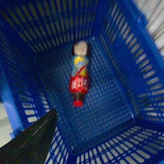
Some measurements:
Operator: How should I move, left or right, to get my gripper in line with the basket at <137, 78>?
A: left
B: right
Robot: B
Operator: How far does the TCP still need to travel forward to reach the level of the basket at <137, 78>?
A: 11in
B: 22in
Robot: A
